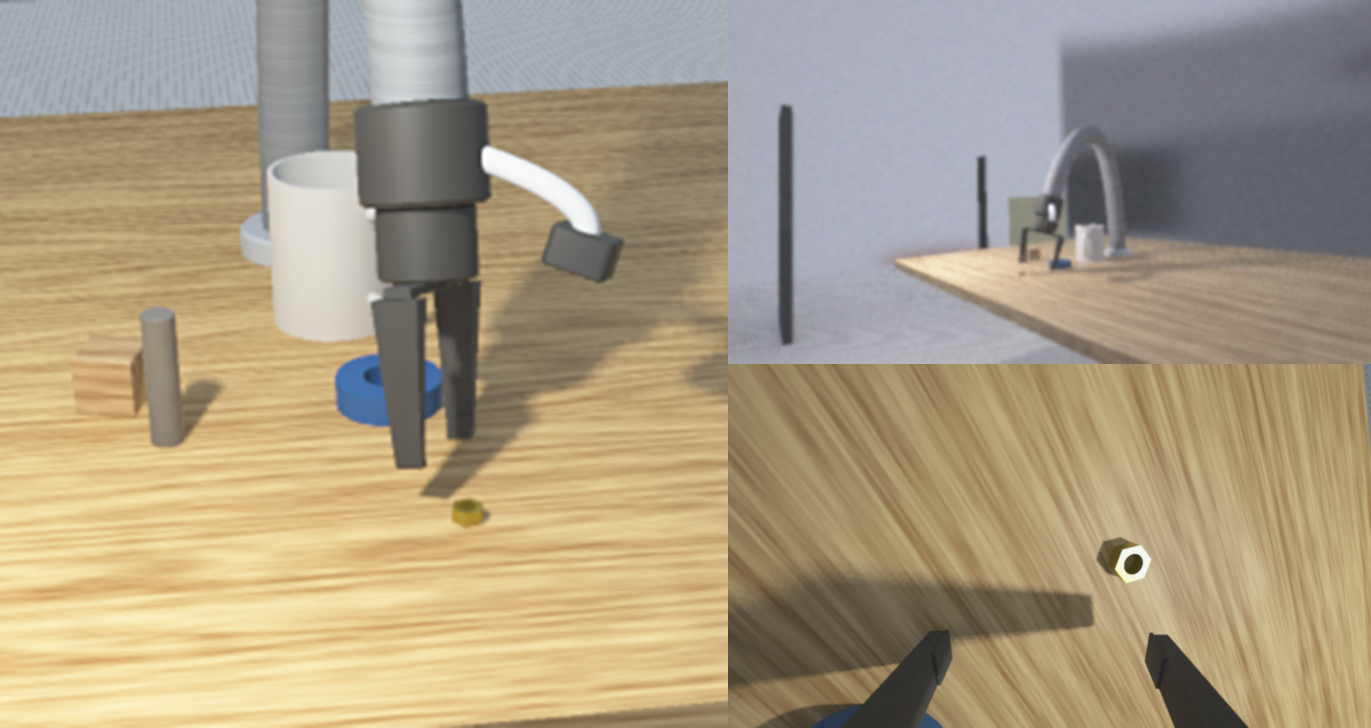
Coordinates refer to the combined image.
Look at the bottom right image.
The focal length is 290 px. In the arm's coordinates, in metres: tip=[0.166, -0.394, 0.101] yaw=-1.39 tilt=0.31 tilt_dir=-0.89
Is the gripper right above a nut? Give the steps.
Nut: pixel (1136, 565)
Spot straight below the gripper: (1040, 629)
Offset right in the picture ≈ 0.046 m
Offset up in the picture ≈ 0.030 m
Picture right, in the arm's axes = (cos(yaw), sin(yaw)) = (cos(-1.39), sin(-1.39)) = (0.180, -0.984)
Picture up, in the arm's axes = (-sin(yaw), cos(yaw)) = (0.984, 0.180)
Move = offset right × picture right + offset up × picture up = 0.046 × (0.180, -0.984) + 0.030 × (0.984, 0.180) = (0.038, -0.040) m
Goal = tip + move = (0.166, -0.394) + (0.038, -0.040) = (0.204, -0.434) m
Distance to move = √(0.038² + (-0.040)²) = 0.055 m
Lined up (within 0.02 m)? 0.055 ≥ 0.02, so no
